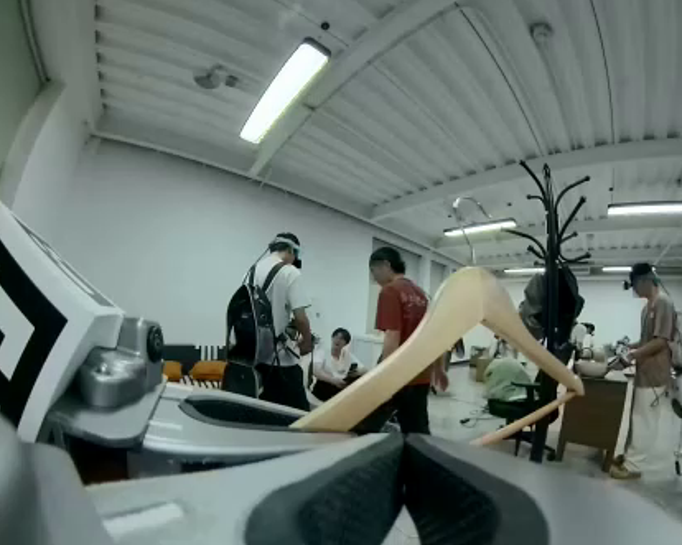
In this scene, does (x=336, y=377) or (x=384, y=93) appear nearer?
(x=384, y=93)

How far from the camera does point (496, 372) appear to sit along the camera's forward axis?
183.9cm

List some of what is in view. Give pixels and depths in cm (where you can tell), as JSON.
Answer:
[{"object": "hanger", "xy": [447, 321]}, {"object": "coat stand", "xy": [555, 231], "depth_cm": 70.3}]

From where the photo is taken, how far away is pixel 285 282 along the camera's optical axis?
1470 millimetres

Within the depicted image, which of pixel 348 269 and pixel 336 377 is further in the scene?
pixel 348 269

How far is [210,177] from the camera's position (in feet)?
10.287

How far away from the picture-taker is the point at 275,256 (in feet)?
5.513

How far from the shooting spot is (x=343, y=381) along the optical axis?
253.9 cm

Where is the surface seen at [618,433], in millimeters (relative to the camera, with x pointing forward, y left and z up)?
(840, -1973, -1141)

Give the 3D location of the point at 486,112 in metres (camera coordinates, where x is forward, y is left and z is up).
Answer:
(1.858, -1.216, 1.519)

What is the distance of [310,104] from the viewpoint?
6.491ft

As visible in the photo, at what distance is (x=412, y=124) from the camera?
2.272 meters

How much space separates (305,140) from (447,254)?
3.580 metres

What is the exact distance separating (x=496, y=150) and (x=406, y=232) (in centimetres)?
244.6

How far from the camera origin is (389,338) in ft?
4.253

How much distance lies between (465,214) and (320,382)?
3397 mm

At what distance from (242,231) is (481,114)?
3.003m
